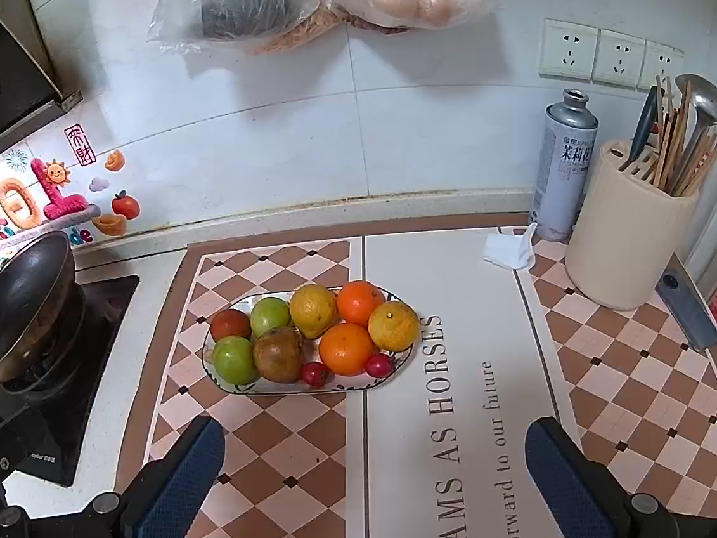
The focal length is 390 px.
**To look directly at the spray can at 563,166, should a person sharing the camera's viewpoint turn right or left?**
Right.

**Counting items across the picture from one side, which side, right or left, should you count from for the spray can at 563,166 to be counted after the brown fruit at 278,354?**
Left.

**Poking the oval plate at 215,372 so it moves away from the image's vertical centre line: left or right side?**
Right.

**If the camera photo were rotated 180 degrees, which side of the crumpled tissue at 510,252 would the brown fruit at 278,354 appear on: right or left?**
Right.

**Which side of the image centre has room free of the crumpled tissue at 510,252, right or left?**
Left.

